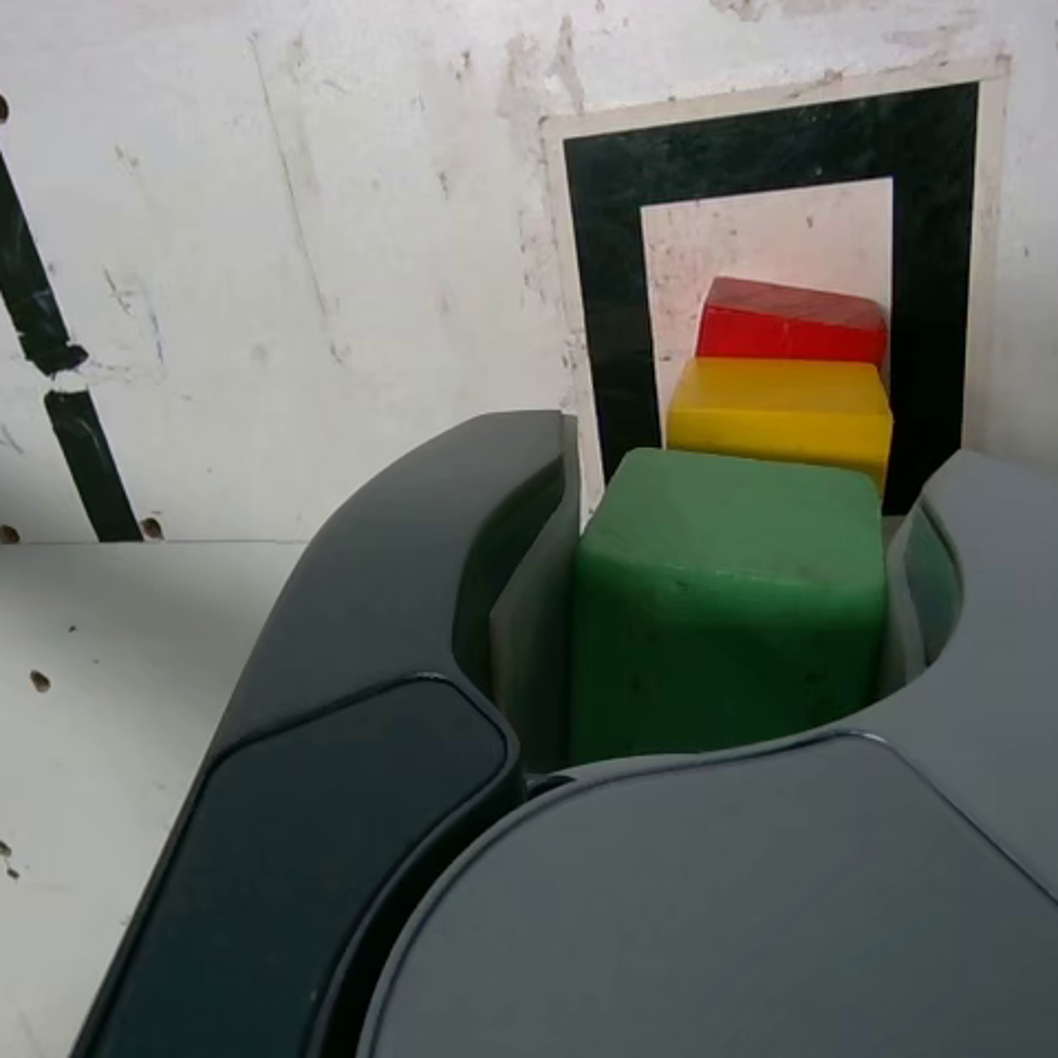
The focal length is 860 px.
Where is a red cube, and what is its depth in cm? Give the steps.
Position in the image: (761, 320)
Edges: (701, 316), (884, 327)
Apparent size = sqrt((884 - 701)^2 + (327 - 316)^2) = 183 px
Physical size ≈ 4.0 cm
Depth = focal length * physical size / apparent size = 860 * 4.0 / 183 = 18.8 cm
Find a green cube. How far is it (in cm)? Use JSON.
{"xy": [682, 627], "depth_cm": 11.0}
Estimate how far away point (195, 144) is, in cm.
24.1
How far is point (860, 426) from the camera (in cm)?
14.8
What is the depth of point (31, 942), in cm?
44.5
